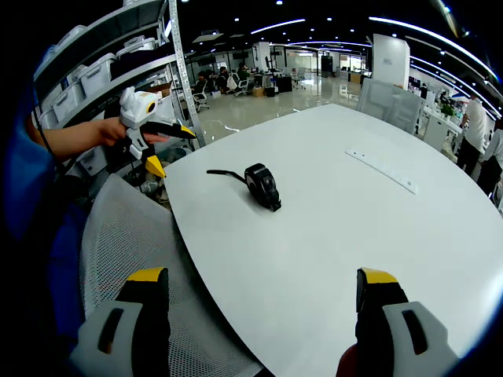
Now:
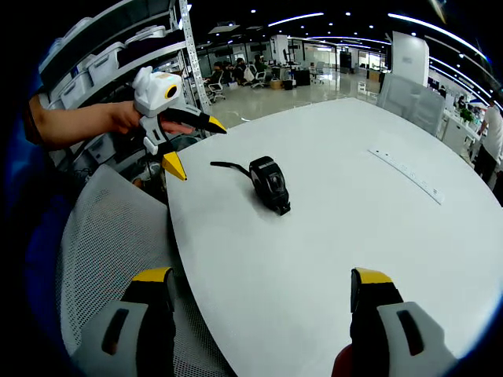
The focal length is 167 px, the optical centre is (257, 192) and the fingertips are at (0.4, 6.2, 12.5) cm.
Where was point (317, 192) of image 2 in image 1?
[303, 192]
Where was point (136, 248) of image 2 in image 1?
[149, 247]
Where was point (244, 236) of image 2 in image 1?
[241, 234]
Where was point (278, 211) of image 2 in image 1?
[271, 209]
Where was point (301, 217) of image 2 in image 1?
[293, 215]
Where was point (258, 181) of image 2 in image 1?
[254, 184]
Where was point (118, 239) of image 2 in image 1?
[133, 239]
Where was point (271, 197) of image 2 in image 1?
[265, 197]
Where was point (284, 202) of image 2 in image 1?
[275, 200]
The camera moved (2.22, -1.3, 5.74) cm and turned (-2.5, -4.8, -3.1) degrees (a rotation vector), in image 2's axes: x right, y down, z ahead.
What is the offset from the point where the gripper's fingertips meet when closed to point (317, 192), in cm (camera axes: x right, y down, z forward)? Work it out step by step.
Match in image 1: (303, 192)
Lens distortion: small
Without the rotation = (303, 192) rotated by (2.5, 4.8, 3.1) degrees = (319, 188)
Shift in y = 188 - 192 = -4 px, too small to triangulate
Depth ≈ 33.9 cm
Right of the camera ≈ 12.6 cm
Down from the camera ≈ 0.0 cm
Offset = (right, down, depth) - fingertips = (12.6, 0.0, 33.9) - (0.4, 6.2, 12.5) = (12.2, -6.2, 21.4) cm
Between the fingers? no
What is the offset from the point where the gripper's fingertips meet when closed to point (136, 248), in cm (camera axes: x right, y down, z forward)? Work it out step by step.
Match in image 1: (149, 247)
Lens distortion: too large to triangulate
Depth ≈ 22.7 cm
Right of the camera ≈ -21.4 cm
Down from the camera ≈ 9.9 cm
Offset = (right, down, depth) - fingertips = (-21.4, 9.9, 22.7) - (0.4, 6.2, 12.5) = (-21.8, 3.7, 10.2) cm
Between the fingers? no
